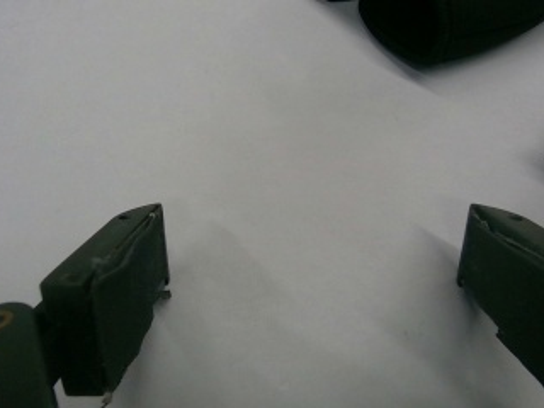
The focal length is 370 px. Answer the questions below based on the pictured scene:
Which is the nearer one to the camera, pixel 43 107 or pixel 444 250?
pixel 444 250

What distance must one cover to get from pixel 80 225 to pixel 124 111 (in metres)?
0.045

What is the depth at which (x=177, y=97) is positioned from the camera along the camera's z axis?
13.7 cm

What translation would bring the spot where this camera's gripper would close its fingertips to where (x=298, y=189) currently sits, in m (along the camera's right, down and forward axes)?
(-0.003, -0.011, 0.005)

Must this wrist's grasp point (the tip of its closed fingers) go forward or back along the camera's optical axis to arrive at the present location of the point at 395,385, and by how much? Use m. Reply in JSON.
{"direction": "back", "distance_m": 0.020}

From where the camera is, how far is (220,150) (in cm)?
12.6

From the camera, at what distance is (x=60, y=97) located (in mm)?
140

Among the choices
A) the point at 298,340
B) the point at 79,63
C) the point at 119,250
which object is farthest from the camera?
the point at 79,63

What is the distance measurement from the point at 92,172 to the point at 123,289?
2.70 inches

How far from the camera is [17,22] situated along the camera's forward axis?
162 millimetres

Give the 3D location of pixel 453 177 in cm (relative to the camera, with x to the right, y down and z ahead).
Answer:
(5.8, -0.8, 11.7)

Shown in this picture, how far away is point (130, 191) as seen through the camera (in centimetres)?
11.9

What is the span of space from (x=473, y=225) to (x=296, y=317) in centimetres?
5.0

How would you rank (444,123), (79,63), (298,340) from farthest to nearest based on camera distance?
(79,63), (444,123), (298,340)

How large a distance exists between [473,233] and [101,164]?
0.371 ft

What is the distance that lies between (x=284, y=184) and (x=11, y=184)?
0.090 m

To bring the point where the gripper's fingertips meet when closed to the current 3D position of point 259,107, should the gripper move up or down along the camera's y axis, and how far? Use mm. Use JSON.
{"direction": "up", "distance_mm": 41}

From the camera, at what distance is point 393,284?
0.103 metres

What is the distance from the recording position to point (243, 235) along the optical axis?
0.111 m

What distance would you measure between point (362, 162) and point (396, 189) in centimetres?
1.4

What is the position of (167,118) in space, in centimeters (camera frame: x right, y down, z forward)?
(-3.7, -3.1, 13.3)

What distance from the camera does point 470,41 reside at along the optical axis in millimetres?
128

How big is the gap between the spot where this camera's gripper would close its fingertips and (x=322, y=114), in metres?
0.043

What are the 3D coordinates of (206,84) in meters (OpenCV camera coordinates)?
(-0.024, -0.045, 0.140)

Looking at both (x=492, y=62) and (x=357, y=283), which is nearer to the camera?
(x=357, y=283)

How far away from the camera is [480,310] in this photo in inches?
3.88
